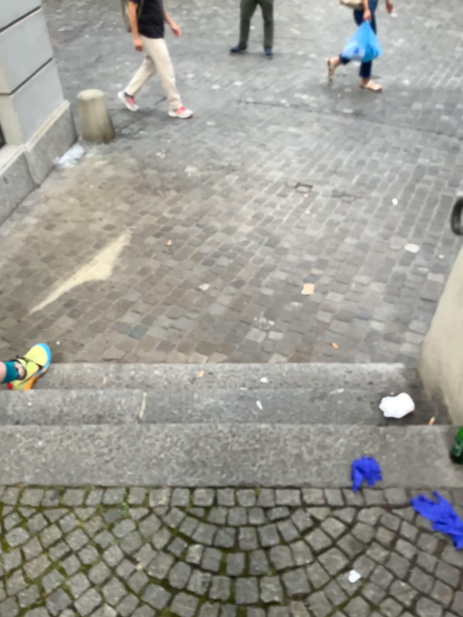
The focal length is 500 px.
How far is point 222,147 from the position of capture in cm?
492

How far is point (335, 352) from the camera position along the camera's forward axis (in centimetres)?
264

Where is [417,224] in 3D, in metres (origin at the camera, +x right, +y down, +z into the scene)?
(1.37, -0.57, 3.72)

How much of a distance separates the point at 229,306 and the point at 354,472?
1530 millimetres

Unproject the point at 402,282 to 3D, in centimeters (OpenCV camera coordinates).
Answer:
(108, -13, 317)

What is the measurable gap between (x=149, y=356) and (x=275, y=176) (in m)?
2.36

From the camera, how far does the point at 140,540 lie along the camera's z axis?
4.85 ft

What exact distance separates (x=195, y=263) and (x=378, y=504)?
2133mm

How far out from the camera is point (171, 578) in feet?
4.55

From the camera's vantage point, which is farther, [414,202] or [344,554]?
[414,202]

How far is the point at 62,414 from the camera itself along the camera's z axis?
6.57 feet

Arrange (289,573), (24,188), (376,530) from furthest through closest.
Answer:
(24,188), (376,530), (289,573)

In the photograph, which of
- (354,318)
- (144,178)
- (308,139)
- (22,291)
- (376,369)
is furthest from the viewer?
(308,139)

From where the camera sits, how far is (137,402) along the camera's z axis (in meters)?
2.11

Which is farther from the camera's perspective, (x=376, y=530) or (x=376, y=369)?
(x=376, y=369)

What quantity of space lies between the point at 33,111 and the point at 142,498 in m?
3.70

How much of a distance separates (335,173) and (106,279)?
231 cm

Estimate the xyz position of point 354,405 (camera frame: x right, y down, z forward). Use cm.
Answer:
(51, 42, 208)

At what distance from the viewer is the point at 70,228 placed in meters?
3.73

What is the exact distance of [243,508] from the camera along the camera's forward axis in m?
1.55

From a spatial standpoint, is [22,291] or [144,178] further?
[144,178]

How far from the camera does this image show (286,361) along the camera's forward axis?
2.59 meters

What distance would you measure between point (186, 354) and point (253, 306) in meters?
0.55
